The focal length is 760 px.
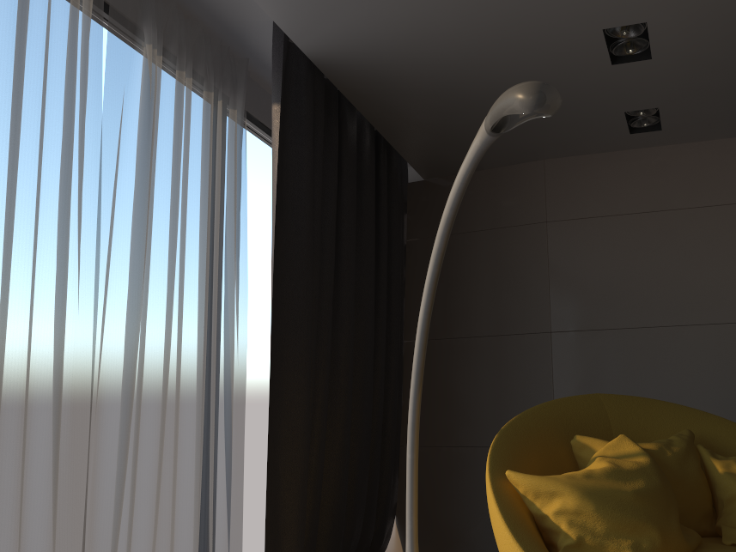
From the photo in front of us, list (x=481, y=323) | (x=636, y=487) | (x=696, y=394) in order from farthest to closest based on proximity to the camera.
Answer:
(x=481, y=323), (x=696, y=394), (x=636, y=487)

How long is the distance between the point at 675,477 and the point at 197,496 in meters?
1.93

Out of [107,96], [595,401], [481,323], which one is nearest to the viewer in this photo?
[107,96]

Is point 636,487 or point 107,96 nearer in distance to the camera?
point 636,487

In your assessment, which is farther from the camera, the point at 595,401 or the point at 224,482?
the point at 224,482

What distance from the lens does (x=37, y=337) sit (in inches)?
99.6

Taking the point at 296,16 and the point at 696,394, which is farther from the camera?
the point at 696,394

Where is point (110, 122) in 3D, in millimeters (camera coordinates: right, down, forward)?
(-935, -563, 2913)

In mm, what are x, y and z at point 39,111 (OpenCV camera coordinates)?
(-1040, -525, 2562)

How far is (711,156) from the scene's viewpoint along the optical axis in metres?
4.30

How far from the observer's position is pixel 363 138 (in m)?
4.48

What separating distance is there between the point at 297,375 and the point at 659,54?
85.0 inches

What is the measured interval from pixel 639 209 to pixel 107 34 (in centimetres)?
303

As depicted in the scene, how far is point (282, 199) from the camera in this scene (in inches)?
138

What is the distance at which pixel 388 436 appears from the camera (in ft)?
15.4

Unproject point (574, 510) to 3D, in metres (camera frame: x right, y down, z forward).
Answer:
(0.66, 0.75, 2.36)

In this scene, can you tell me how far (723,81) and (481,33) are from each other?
1.31 meters

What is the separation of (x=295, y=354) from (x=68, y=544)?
1.18 m

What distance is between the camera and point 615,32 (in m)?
3.12

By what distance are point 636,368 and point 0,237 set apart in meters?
3.35

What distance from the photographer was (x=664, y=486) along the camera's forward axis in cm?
249

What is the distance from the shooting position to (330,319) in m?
3.84

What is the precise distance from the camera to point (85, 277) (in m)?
2.74
